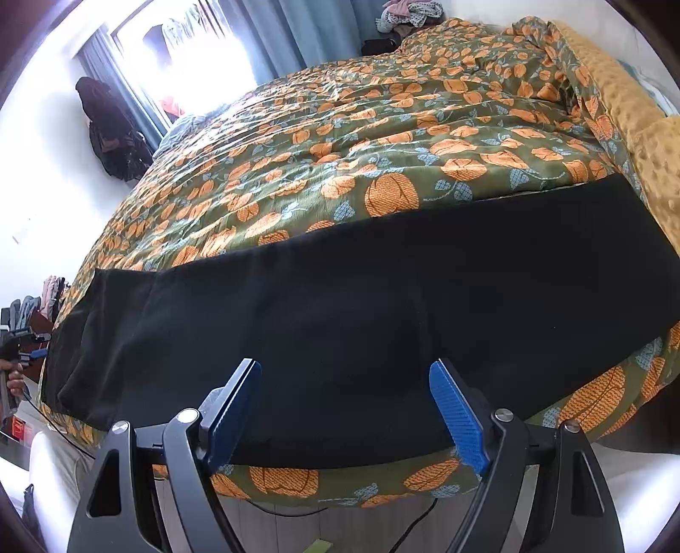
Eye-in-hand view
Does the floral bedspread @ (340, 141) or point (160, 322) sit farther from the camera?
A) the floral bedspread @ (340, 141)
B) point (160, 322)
A
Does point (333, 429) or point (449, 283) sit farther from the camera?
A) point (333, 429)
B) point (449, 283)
B
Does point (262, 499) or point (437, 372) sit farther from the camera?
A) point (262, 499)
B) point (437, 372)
A
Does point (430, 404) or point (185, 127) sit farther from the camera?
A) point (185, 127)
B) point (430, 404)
A
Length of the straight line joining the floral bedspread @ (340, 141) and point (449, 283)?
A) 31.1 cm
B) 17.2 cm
A
